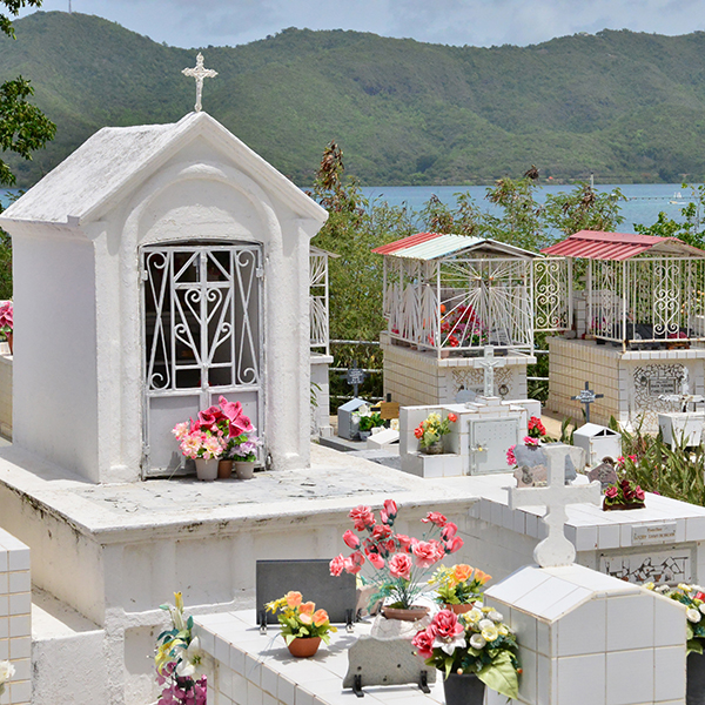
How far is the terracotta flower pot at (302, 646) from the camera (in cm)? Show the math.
Edge pixels: (287, 648), (319, 646)
True span ≈ 16.3 cm
Span in pixels = √((319 − 287)² + (648 − 646)²) = 32 px
Focal length ≈ 1280 px
Distance from the camera = focal length × true span ÷ span in pixels = 1280 × 16.3 ÷ 32 = 652.0 cm
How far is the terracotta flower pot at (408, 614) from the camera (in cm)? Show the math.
Edge pixels: (381, 612), (428, 612)
True span ≈ 24.0 cm
Span in pixels = 428 − 381 = 47 px
Distance from the camera = focal length × true span ÷ span in pixels = 1280 × 24.0 ÷ 47 = 653.6 cm
